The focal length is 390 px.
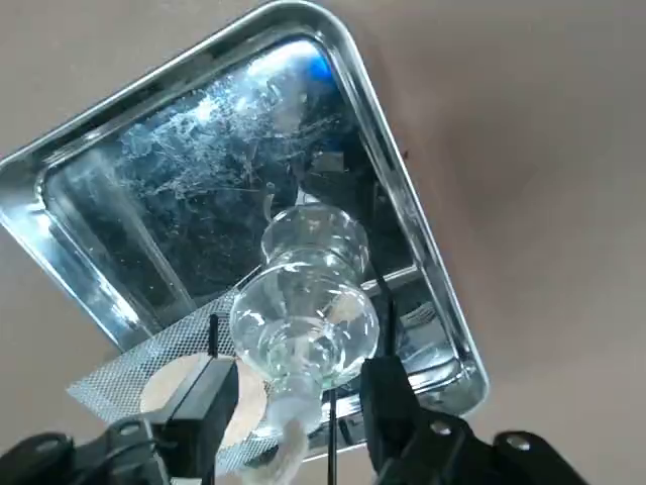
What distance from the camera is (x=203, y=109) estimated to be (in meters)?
0.20

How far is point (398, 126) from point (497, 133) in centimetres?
5.0

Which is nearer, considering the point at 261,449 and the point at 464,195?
the point at 464,195

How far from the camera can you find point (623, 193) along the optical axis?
0.678ft

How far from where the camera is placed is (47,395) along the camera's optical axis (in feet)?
0.97

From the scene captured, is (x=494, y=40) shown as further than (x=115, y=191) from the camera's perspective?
No

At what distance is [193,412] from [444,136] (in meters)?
0.17

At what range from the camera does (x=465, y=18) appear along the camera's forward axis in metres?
0.17

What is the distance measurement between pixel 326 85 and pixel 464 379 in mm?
204

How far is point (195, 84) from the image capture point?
19.0 centimetres

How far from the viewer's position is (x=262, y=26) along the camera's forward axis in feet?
0.55

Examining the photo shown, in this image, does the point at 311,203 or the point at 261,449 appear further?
the point at 261,449

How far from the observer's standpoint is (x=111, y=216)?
0.23 m

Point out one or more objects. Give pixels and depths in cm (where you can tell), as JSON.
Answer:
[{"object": "wire ring stand", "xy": [332, 433]}, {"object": "square grey mesh", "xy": [131, 378]}, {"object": "shiny metal tray", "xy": [423, 233], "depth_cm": 20.0}, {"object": "clear glass burner", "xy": [303, 324]}]

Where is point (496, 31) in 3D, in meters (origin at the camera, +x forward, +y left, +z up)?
(0.176, -0.077, 0.098)

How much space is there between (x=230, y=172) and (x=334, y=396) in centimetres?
17.3

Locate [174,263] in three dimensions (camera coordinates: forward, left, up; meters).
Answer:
(0.238, 0.093, -0.010)

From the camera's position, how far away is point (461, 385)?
0.859ft
